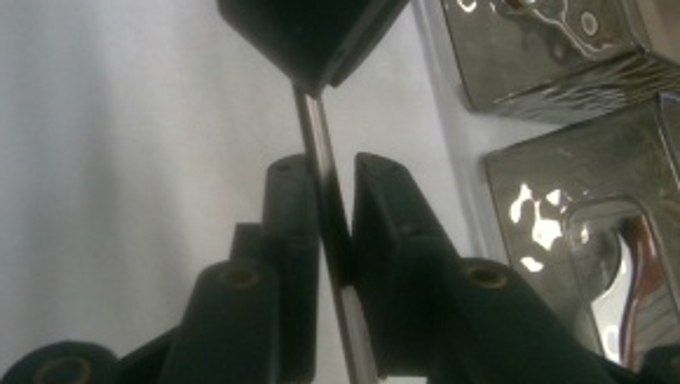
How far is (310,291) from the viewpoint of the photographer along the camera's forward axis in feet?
0.240

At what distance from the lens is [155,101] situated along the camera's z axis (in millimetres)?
137

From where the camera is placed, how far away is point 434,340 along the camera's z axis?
0.247 ft

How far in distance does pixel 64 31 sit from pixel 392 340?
0.362 ft

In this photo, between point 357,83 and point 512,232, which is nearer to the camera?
point 357,83

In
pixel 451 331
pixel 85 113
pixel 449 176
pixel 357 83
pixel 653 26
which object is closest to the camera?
pixel 451 331

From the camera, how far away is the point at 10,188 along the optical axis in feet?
0.350

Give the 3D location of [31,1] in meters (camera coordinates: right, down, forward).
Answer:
(-0.077, -0.048, 0.118)

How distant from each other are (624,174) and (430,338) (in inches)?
6.44

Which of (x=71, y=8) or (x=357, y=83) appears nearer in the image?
(x=71, y=8)

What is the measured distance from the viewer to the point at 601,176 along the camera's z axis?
0.697ft

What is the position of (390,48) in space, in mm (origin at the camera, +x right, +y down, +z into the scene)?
(22, -63, 223)

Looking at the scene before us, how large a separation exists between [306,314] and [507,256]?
18.7cm

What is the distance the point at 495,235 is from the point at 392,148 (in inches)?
2.90

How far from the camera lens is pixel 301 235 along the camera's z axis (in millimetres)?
74

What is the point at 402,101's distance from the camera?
220mm

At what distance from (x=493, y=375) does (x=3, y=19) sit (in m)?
0.127

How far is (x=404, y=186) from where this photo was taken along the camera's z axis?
8.9 cm

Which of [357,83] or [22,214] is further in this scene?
[357,83]

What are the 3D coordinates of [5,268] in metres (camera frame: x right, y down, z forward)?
(-0.072, 0.017, 0.103)

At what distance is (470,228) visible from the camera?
0.233 m

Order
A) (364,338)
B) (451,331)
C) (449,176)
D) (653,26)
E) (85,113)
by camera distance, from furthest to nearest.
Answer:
(653,26) → (449,176) → (85,113) → (364,338) → (451,331)

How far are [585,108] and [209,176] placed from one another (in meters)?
0.217
